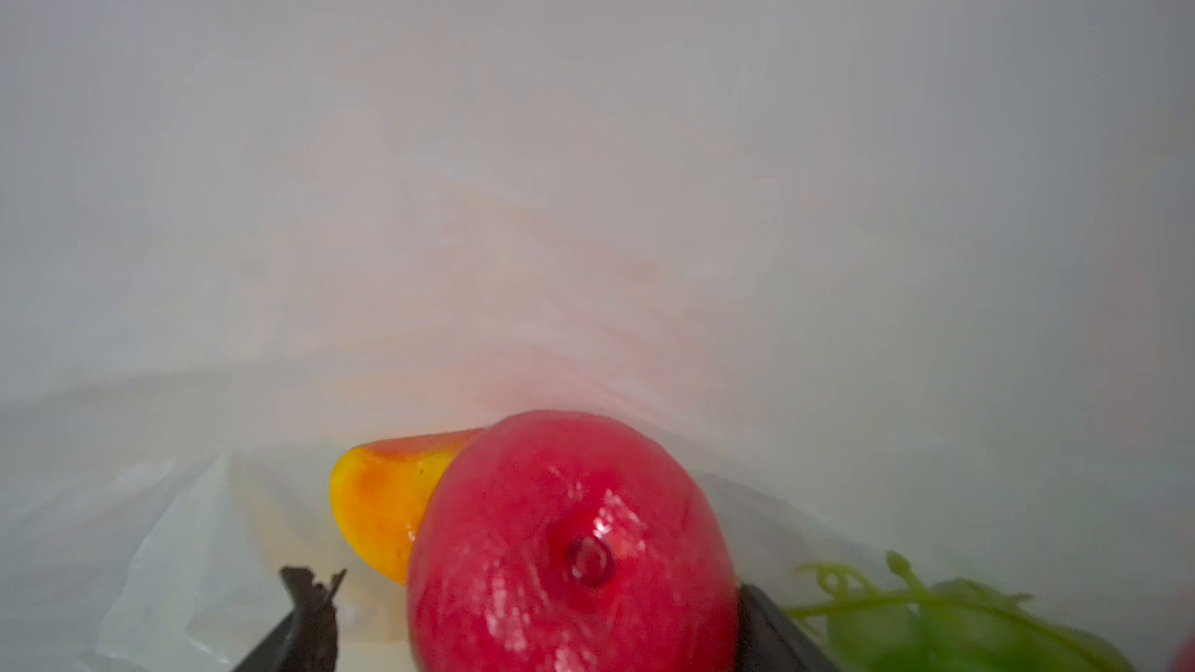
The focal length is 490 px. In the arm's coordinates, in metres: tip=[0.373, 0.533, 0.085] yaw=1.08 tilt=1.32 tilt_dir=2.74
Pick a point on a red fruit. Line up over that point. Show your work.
Red fruit: pixel (571, 575)
Going straight down, the gripper lands at: (537, 614)
Gap right in the picture ≈ 0.013 m
Gap up in the picture ≈ -0.002 m
Picture right, in the arm's axes = (cos(yaw), sin(yaw)) = (cos(1.08), sin(1.08)) = (0.471, 0.882)
Picture up, in the arm's axes = (-sin(yaw), cos(yaw)) = (-0.882, 0.471)
Move = gap right × picture right + gap up × picture up = 0.013 × (0.471, 0.882) + (-0.002) × (-0.882, 0.471) = (0.008, 0.011) m
Target = tip + move = (0.373, 0.533) + (0.008, 0.011) = (0.381, 0.544) m
Distance to move = √(0.008² + 0.011²) = 0.014 m
Lined up already (within 0.02 m)? 0.014 < 0.02, so yes
